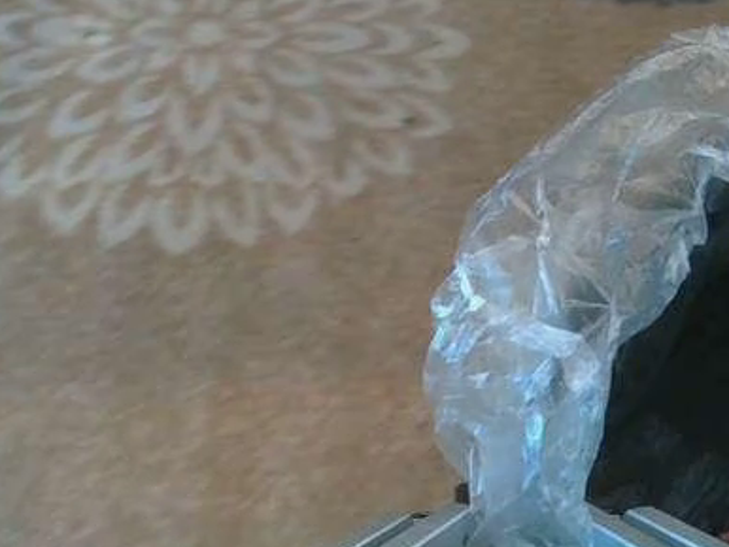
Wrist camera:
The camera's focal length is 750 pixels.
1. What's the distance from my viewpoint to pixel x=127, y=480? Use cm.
Close to 49.5 centimeters.
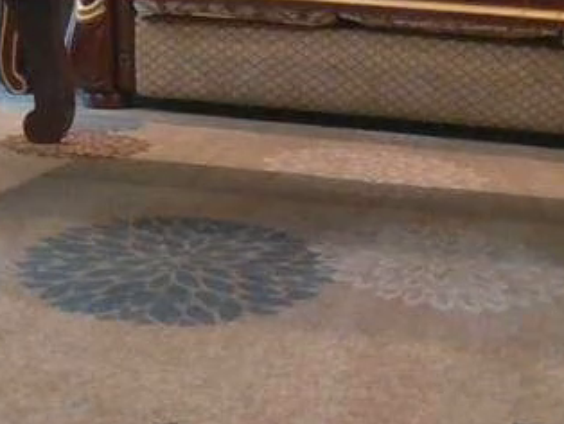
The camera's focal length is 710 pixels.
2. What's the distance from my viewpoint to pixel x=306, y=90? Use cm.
Close to 188.9 centimeters.
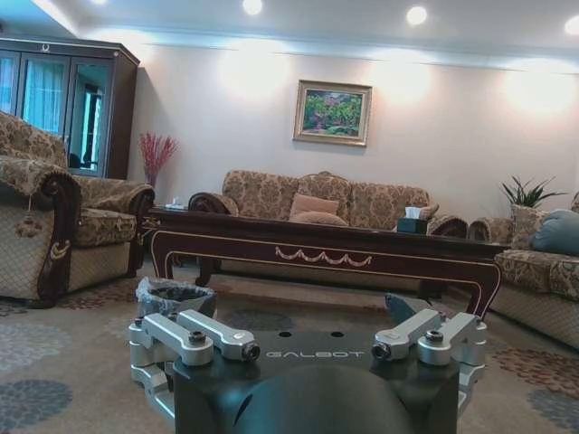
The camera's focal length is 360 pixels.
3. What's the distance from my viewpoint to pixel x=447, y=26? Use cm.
Close to 344.2 centimeters.
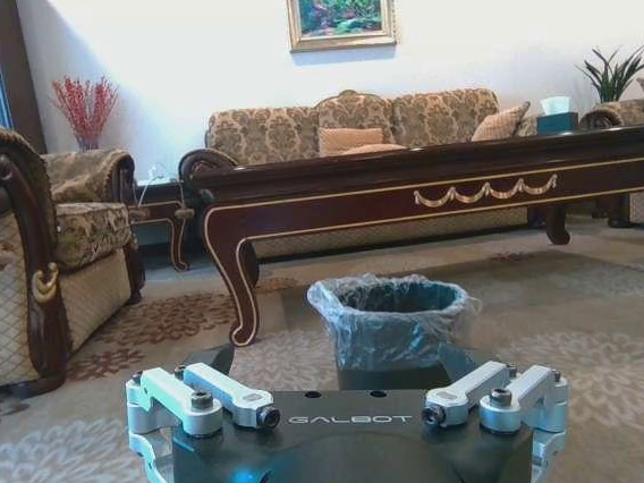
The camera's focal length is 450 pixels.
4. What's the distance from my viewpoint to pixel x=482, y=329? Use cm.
Close to 123.7 centimeters.
